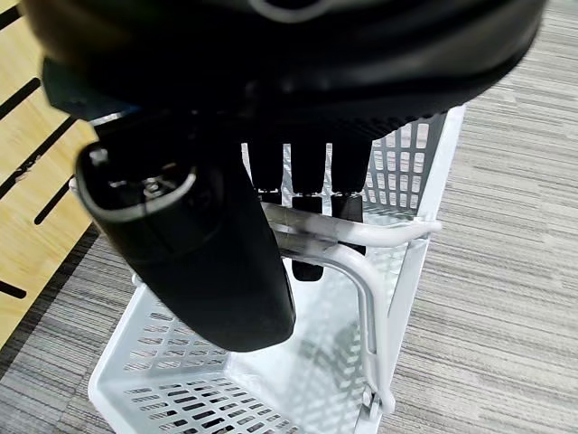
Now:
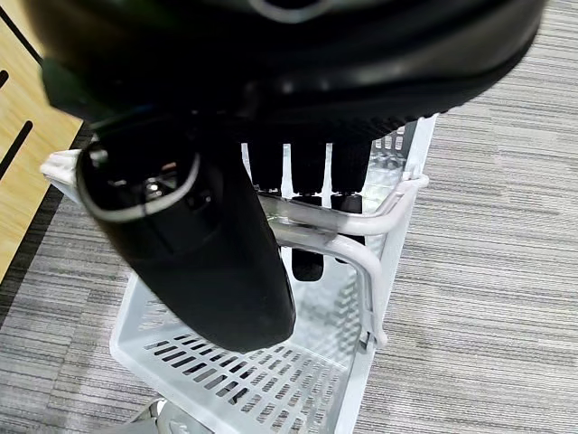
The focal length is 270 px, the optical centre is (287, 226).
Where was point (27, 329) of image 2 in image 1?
[46, 352]
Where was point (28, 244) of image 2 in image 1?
[66, 265]
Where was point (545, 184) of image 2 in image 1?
out of view
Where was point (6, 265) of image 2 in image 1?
[42, 285]
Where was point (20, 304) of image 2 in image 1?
[45, 324]
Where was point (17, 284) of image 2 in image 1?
[47, 303]
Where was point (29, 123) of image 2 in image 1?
hidden
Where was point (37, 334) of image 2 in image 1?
[54, 359]
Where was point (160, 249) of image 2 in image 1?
on the gripper
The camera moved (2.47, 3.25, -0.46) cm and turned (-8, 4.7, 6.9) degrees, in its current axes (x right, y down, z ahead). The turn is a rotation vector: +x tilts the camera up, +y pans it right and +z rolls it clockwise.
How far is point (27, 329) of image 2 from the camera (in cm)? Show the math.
In image 1: (46, 352)
Lens distortion: small
Corrected for the turn = (46, 352) rotated by (8, -4.7, -6.9) degrees = (36, 345)
Shift in y = 345 − 329 = 16 px
Pixels from centre = 345 − 226 = 119 px
Depth = (focal length × move down − pixels from centre × move ahead) ÷ shift = (270 × 3.25 − 119 × (-0.46)) ÷ 16 = (877.5 − (-54.74)) ÷ 16 = 932.24 ÷ 16 = 58.3 cm
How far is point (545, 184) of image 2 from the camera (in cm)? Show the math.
In image 1: out of view, so can't triangulate
Depth by eye ≈ 69.9 cm
